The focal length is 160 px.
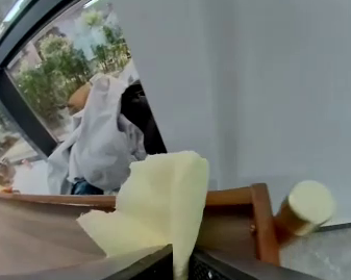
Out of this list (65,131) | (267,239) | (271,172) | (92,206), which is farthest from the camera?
(65,131)

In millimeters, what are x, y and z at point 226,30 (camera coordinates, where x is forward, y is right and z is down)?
(178, 61, -138)

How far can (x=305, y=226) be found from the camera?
0.180 ft

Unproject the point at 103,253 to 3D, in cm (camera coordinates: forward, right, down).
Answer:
(10.8, -6.5, 9.7)

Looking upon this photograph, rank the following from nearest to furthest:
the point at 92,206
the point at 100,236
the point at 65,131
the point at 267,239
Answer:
the point at 267,239, the point at 100,236, the point at 92,206, the point at 65,131

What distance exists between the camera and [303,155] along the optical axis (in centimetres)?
27.5

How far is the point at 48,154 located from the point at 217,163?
3.373 feet

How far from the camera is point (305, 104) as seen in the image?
0.706 ft

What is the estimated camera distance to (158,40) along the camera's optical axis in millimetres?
193

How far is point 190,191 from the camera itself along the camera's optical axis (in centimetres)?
9.1

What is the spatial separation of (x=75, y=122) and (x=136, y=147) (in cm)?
40.9

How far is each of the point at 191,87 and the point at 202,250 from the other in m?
0.21

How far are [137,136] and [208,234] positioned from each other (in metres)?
0.34

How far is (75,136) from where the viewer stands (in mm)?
481

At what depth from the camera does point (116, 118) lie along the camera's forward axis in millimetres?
329

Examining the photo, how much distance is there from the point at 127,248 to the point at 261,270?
98mm

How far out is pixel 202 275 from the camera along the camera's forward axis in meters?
0.07

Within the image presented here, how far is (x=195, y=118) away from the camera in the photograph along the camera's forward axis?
260mm

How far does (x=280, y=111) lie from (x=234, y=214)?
8.23 inches

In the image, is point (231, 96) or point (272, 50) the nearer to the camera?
point (272, 50)

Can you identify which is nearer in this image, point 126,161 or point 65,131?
point 126,161

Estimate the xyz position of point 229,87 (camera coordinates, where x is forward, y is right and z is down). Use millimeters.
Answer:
(222, 77, -79)

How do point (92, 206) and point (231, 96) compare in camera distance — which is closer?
point (92, 206)
